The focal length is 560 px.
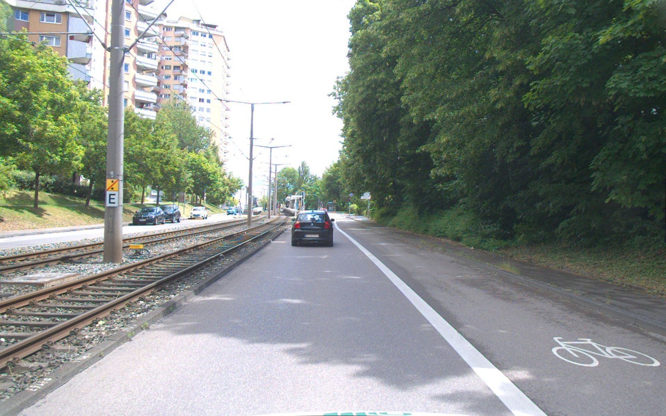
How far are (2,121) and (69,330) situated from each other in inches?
1056

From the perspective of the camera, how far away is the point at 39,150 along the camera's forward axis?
117 feet

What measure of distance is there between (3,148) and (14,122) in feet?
5.92

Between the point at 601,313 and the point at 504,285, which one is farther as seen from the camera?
the point at 504,285

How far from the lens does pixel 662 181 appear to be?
40.0 ft

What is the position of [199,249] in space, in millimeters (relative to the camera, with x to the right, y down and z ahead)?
(-5175, 1585, 20944)

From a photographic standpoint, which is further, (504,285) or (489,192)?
(489,192)

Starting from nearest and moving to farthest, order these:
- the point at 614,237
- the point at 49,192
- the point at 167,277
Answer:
the point at 167,277, the point at 614,237, the point at 49,192

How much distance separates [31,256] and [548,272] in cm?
1394

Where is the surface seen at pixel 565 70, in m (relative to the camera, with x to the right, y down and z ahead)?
(4.62, -2.59, 11.39)

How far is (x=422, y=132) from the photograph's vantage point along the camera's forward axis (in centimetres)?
3358

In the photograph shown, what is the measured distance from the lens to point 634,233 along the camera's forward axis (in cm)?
1419

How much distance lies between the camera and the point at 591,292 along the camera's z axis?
9.48 meters

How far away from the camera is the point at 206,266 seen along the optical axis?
15.0 metres

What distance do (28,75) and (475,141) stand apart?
2608 centimetres

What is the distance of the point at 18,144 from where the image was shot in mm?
30490

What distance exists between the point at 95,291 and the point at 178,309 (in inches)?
126

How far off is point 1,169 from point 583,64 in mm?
27229

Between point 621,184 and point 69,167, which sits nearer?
point 621,184

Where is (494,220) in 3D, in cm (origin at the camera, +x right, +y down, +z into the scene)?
(577, 56, 2071)

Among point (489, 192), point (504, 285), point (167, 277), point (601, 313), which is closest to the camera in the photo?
point (601, 313)

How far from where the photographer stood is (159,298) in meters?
9.37

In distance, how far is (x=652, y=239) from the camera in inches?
519
